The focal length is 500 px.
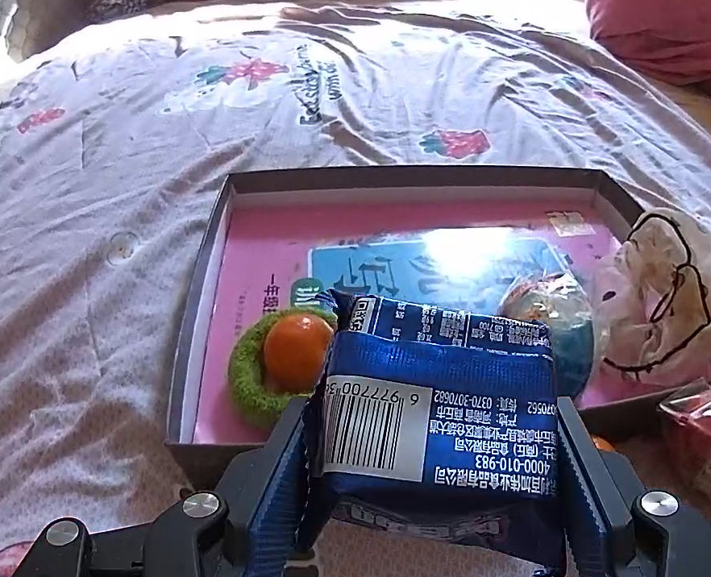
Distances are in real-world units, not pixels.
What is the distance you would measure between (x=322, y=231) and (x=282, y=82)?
0.957 ft

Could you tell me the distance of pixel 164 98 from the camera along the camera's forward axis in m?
0.515

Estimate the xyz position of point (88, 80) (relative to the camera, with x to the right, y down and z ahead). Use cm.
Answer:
(-37.9, -27.6, 57.2)

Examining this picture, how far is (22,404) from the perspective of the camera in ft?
0.740

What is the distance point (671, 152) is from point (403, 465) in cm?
55.0

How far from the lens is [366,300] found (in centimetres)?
11.9

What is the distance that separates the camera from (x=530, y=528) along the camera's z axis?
8.9cm

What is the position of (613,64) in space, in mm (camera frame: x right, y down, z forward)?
(380, -344, 624)

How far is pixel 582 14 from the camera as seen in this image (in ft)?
3.576

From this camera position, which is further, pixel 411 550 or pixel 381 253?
pixel 381 253

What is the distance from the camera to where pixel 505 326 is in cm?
11.3

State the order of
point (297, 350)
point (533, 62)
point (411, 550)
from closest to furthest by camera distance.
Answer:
point (411, 550) → point (297, 350) → point (533, 62)

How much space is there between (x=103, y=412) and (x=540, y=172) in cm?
34.8

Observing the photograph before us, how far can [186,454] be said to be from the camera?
18.5 cm

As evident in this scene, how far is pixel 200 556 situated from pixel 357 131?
0.439m

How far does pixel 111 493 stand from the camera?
199mm

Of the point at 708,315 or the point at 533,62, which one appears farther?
the point at 533,62

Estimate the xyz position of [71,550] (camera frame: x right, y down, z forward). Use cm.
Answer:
(-5.0, 4.4, 6.6)

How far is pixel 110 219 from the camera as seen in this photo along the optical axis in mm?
346

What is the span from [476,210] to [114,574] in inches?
13.50

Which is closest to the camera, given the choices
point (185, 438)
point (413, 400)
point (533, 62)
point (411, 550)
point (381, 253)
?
point (413, 400)

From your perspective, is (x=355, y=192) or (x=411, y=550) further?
(x=355, y=192)

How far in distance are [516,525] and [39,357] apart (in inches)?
10.61
